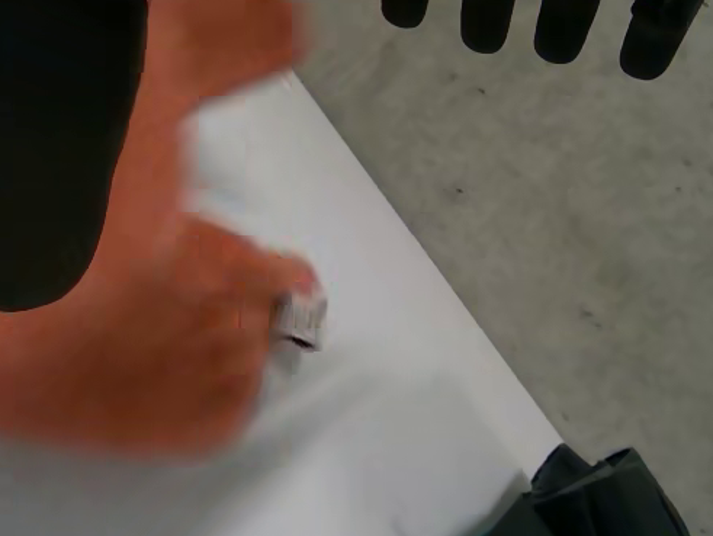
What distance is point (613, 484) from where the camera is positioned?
0.256 metres

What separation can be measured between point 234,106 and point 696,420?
0.566 m

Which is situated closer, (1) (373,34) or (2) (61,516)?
(2) (61,516)

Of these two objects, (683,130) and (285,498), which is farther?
(683,130)

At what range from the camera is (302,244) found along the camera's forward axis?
1.430ft

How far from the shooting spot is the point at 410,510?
332mm

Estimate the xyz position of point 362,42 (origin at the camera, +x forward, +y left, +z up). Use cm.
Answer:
(71.0, -0.8, 28.2)

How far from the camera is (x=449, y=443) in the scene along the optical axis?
1.379 feet

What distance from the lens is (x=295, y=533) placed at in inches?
10.10

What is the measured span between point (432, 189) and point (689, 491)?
1.437 ft

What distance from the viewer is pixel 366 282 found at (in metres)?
0.489

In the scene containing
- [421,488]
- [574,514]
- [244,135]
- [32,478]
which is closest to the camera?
[32,478]

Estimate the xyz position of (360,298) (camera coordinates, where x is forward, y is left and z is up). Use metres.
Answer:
(0.457, -0.004, -0.024)

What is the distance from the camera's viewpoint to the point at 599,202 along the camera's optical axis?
2.014ft

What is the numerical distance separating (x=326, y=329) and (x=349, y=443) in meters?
0.085

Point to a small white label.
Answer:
(301,318)

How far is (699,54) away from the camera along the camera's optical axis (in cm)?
56.1

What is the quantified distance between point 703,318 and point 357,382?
41.7cm
